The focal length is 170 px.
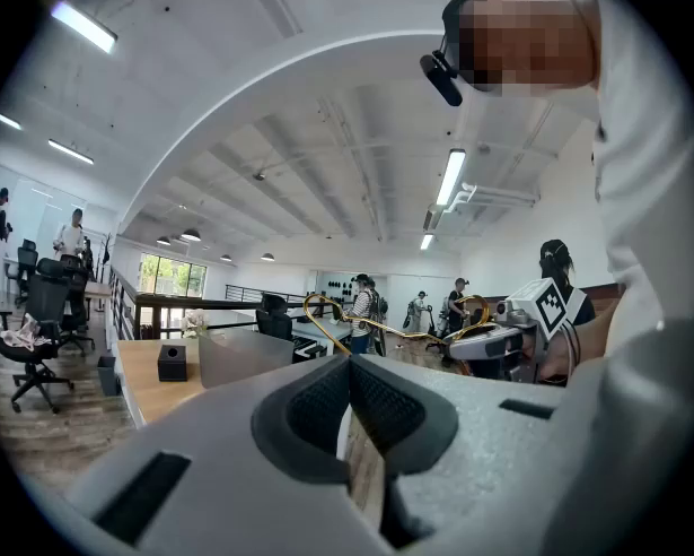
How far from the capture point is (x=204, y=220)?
198.06 inches

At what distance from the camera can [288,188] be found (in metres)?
3.928

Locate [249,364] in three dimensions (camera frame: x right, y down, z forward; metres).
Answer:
(-0.306, 0.276, 0.464)

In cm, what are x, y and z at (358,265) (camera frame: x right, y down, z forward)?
(40.8, -46.9, 610.6)

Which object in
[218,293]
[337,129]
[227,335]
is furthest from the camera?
[218,293]

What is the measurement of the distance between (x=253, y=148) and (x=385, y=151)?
2445 mm

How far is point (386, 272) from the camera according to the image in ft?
19.526

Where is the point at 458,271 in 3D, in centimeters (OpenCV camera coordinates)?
(404.8, -20.9, 556.0)

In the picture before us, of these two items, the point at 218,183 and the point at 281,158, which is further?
the point at 218,183

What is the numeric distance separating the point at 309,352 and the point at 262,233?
6051mm

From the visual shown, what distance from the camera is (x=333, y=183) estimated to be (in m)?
3.577

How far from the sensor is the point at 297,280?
6067 mm

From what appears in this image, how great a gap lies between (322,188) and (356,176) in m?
0.969

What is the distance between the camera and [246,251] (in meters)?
6.347

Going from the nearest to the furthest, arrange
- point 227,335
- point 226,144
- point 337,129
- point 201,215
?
point 227,335 → point 337,129 → point 226,144 → point 201,215

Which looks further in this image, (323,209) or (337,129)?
(323,209)

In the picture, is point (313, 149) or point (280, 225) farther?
point (280, 225)

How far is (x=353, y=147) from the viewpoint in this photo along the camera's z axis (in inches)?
78.80

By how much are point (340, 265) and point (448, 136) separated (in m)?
4.930

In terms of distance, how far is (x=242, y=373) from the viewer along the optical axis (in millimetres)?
460

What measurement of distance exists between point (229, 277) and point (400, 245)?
22.445 feet

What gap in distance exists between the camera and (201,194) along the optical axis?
3.633 m

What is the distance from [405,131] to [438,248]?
15.239 feet
